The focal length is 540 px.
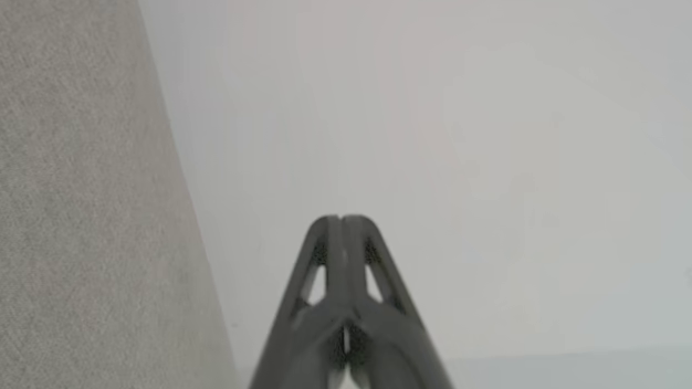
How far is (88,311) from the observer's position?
274 mm

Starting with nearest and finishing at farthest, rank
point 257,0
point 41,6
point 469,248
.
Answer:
point 41,6, point 257,0, point 469,248

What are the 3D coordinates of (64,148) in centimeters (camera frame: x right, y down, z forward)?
(-13.4, -2.2, 25.8)

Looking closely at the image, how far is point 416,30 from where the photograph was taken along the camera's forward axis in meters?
0.56

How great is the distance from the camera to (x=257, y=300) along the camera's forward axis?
0.81m

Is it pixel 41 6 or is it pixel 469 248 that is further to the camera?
pixel 469 248

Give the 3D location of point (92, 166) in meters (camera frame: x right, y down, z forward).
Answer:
(-0.132, -0.015, 0.283)

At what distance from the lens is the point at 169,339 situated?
37.7cm

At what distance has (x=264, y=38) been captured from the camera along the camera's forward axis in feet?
1.88

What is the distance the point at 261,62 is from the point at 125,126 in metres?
0.29

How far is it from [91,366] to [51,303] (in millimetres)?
49

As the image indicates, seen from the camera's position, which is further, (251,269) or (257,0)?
(251,269)

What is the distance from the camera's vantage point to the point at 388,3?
1.791 ft

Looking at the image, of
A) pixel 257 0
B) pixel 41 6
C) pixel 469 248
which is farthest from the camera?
pixel 469 248

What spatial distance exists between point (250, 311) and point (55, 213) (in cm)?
60.2

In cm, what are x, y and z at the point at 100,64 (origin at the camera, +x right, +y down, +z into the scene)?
(-13.7, -7.3, 29.9)

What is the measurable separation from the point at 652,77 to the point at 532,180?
0.17 metres

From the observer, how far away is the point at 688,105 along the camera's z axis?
581 millimetres

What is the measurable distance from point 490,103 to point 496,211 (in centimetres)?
15.2

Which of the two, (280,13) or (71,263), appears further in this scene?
(280,13)

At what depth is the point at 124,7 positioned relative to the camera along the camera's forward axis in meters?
0.35

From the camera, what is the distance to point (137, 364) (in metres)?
0.33

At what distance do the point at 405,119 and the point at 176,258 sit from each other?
0.32 m
